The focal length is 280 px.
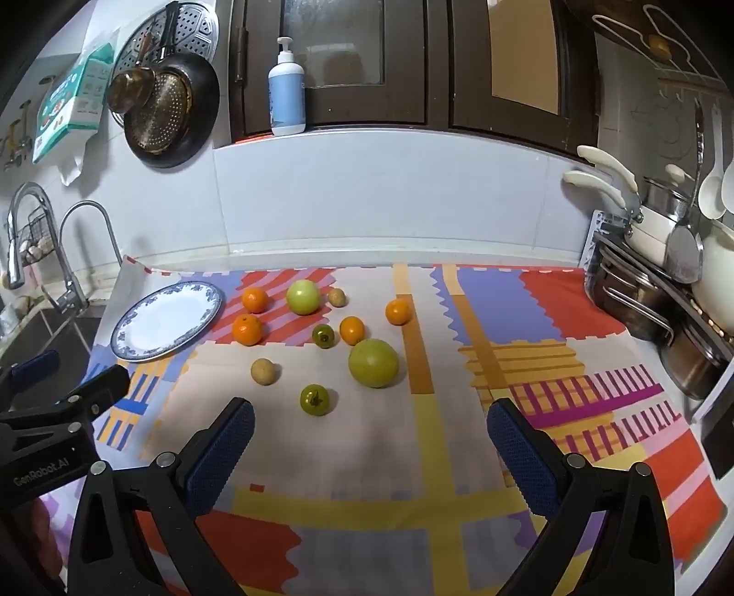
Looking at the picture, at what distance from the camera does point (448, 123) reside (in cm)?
41.4

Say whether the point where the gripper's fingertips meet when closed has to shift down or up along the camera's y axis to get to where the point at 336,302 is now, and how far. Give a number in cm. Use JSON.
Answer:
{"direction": "up", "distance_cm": 5.6}

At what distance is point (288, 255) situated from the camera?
48.1cm

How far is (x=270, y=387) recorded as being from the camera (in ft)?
0.942

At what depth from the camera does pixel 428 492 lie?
194 mm

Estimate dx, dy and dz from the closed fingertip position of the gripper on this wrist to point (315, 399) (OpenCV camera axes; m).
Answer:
(-0.052, 0.040, 0.119)

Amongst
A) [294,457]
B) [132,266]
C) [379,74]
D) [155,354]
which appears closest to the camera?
[294,457]

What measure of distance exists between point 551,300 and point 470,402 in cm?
29.1

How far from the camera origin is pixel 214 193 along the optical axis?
16.47 inches

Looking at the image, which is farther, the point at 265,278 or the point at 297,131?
the point at 265,278

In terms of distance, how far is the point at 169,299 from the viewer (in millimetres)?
427

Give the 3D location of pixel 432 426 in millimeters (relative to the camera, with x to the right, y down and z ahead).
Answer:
(58, 105, 249)

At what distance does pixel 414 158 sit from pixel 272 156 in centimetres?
23.0

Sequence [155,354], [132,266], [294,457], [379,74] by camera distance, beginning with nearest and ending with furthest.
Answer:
[294,457] < [155,354] < [379,74] < [132,266]

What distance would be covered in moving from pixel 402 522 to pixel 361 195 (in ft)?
1.452

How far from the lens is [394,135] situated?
37.4 centimetres

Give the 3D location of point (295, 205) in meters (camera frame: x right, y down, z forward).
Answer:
(-0.128, -0.188, 0.442)

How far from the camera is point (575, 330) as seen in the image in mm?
362

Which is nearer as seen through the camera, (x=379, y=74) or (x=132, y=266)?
(x=379, y=74)

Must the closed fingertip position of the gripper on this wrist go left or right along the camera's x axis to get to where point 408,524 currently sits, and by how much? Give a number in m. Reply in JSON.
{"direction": "right", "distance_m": 0.027}

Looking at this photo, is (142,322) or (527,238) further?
(527,238)

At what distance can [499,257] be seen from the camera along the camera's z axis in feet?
1.576

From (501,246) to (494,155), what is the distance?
0.171 m

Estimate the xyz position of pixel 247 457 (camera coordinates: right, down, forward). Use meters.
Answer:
(-0.112, 0.128, 0.216)

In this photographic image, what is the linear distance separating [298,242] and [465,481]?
44.3cm

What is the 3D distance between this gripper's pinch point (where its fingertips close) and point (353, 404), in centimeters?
15.3

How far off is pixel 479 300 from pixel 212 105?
0.548m
